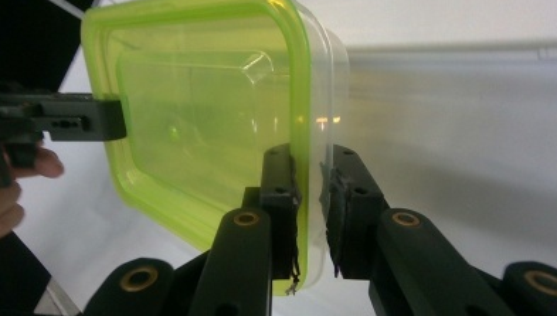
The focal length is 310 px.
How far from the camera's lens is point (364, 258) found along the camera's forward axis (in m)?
0.077

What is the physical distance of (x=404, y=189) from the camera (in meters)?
0.158

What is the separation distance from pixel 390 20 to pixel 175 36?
120 mm

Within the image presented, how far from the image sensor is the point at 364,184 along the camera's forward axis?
7.7 centimetres

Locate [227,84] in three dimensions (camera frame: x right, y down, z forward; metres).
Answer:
(-0.026, -0.038, 0.158)

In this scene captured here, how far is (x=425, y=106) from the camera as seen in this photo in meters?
0.165

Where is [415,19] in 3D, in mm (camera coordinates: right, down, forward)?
(75, -76, 168)

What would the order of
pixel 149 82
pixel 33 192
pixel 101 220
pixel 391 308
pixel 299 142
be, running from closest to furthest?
1. pixel 391 308
2. pixel 299 142
3. pixel 149 82
4. pixel 101 220
5. pixel 33 192

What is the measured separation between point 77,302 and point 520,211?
1.142ft

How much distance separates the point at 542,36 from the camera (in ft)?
0.437

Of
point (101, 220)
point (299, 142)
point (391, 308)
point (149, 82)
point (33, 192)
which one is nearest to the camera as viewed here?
point (391, 308)

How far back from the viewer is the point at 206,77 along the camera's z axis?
16.2 centimetres

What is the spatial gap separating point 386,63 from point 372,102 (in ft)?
0.085

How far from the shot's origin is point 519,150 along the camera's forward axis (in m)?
0.137

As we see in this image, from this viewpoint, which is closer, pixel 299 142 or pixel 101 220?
pixel 299 142

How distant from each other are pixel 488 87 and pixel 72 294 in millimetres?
370

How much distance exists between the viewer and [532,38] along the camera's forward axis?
5.32 inches

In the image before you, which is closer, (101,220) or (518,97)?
(518,97)

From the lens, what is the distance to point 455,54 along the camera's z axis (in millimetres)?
159

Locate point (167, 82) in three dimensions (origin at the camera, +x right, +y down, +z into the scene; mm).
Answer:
(-61, -42, 170)

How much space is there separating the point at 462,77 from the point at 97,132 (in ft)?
0.660

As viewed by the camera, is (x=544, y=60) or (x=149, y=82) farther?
(x=149, y=82)

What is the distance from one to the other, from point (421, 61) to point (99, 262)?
31.0 cm
